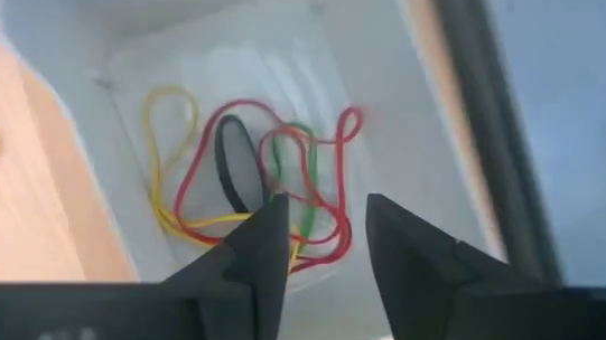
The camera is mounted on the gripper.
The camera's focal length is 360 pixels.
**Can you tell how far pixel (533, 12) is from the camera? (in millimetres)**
That's 237 millimetres.

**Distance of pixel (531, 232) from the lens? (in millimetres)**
Somewhere near 219 millimetres.

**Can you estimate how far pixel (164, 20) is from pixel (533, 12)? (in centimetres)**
My estimate is 23.0 centimetres.

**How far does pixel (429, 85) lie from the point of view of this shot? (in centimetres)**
It's roughly 13.9 centimetres from the lens.

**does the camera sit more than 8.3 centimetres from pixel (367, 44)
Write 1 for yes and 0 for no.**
1

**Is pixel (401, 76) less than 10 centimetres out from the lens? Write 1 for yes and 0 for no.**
0

